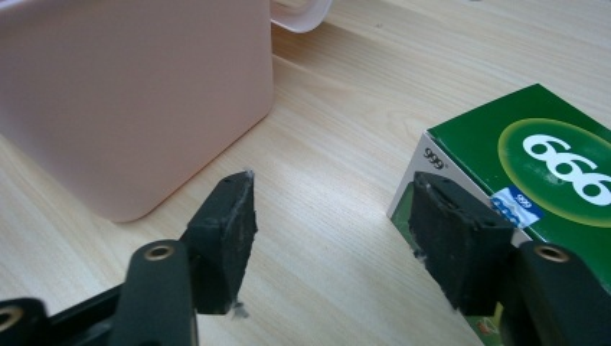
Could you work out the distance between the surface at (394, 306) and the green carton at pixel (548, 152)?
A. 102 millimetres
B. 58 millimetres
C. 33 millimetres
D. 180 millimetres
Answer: A. 102 millimetres
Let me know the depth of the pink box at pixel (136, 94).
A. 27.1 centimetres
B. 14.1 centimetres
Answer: B. 14.1 centimetres
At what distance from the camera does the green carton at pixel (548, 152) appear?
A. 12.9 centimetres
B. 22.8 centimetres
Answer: A. 12.9 centimetres
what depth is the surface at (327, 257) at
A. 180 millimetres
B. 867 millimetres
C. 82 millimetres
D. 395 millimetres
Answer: A. 180 millimetres
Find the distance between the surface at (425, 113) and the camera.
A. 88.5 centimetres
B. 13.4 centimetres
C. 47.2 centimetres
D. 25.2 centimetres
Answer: D. 25.2 centimetres
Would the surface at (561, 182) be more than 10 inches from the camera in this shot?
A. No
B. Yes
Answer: A. No
